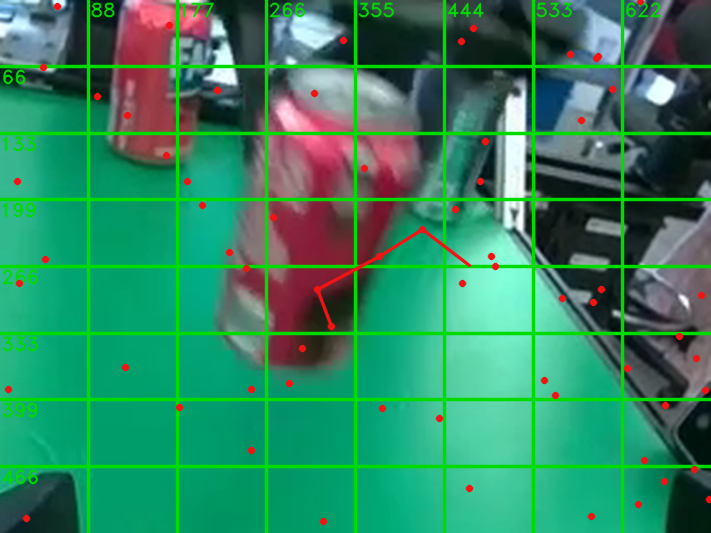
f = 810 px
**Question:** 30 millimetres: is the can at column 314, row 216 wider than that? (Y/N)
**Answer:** Y

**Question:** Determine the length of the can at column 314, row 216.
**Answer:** 132 millimetres

